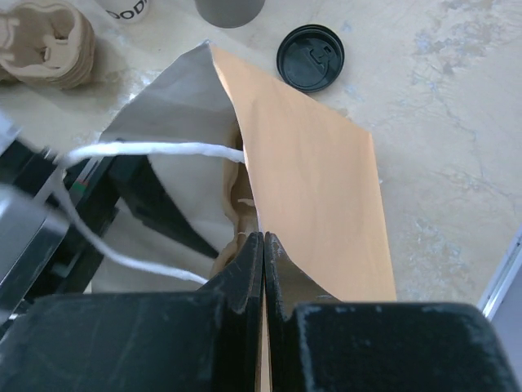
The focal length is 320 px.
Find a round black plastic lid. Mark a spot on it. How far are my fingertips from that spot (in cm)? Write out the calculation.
Where the fingertips would meet: pixel (264, 239), depth ~ 14.9 cm
Round black plastic lid: pixel (311, 53), depth ~ 44.6 cm
Forward = object depth - fingertip depth = 44.6 - 14.9 = 29.7 cm
Right of the fingertips ~ 6.2 cm
Down from the fingertips ~ -22.4 cm
Straight-line distance = sqrt(forward**2 + right**2 + down**2) = sqrt(29.7**2 + 6.2**2 + (-22.4)**2) = 37.7 cm
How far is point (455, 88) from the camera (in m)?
0.442
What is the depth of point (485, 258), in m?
0.423
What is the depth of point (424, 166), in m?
0.436
